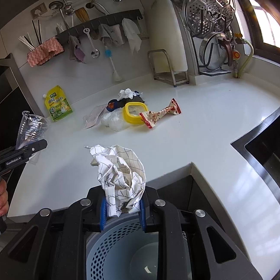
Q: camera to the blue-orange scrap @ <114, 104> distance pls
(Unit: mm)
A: I'd say 449 mm.
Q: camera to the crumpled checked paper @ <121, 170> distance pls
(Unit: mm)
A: I'd say 98 mm.
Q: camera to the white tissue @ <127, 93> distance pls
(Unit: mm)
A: I'd say 402 mm.
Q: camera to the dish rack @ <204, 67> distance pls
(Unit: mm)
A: I'd say 374 mm.
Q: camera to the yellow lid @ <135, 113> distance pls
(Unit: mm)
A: I'd say 338 mm.
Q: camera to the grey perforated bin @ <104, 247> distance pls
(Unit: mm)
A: I'd say 244 mm.
